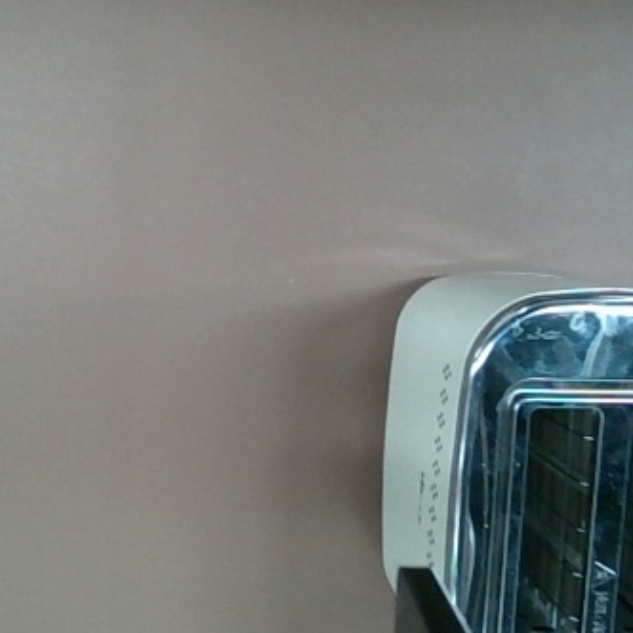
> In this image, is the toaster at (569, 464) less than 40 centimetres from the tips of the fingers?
yes
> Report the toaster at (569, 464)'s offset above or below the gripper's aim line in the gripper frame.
down 4.6 centimetres
